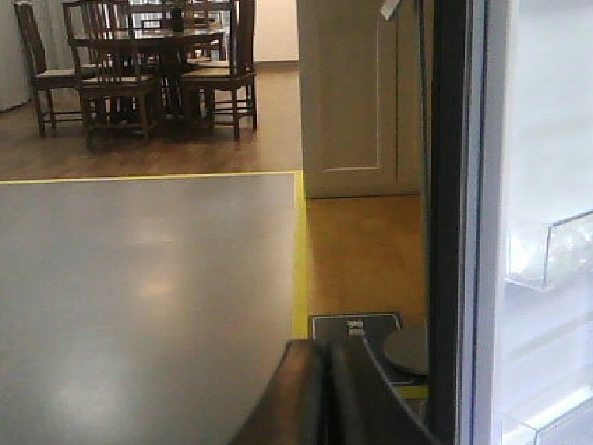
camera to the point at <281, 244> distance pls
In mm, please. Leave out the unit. 2958
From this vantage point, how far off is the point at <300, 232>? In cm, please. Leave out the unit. 312.0
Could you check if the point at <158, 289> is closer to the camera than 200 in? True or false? True.
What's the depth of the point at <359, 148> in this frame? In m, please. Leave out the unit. 3.677
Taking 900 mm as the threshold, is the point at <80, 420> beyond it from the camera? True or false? True.
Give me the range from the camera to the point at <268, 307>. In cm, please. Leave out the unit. 236.7
